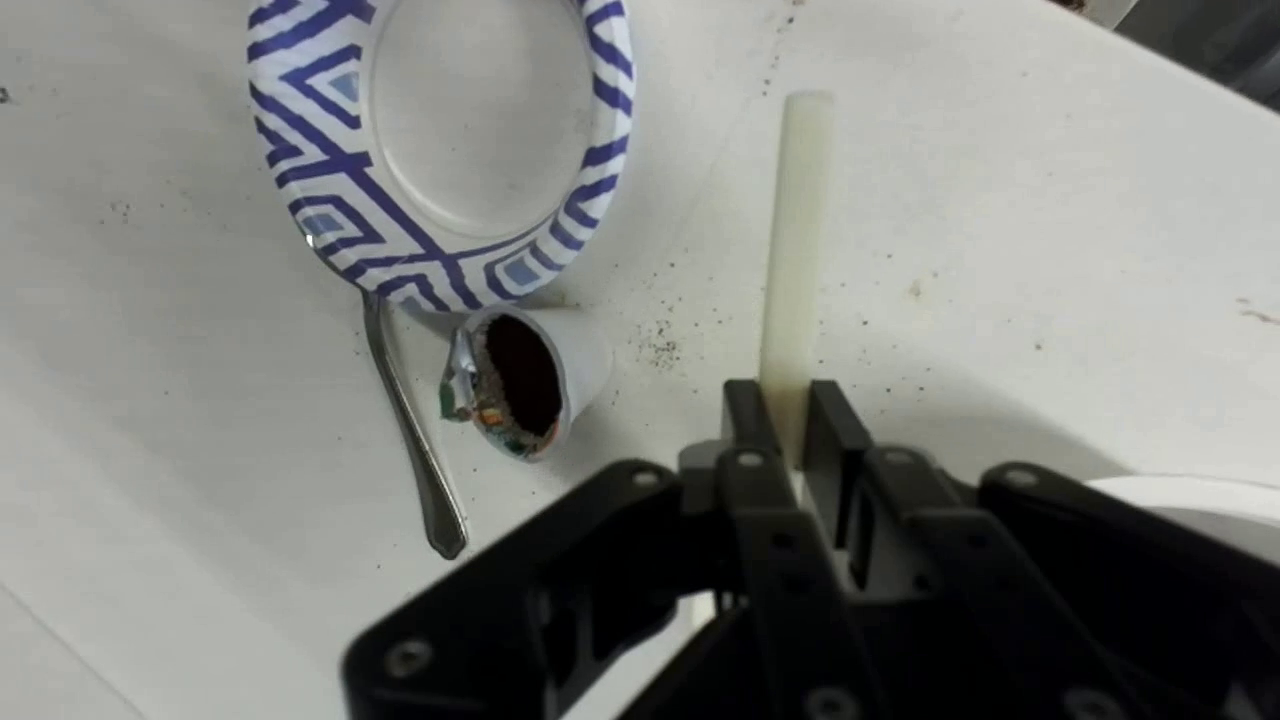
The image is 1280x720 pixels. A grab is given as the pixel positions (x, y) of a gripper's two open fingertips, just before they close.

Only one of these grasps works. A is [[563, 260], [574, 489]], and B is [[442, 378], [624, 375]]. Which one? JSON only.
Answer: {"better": "B", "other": "slips"}

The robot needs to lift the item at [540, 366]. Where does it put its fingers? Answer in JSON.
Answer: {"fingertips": [[514, 464], [529, 288]]}

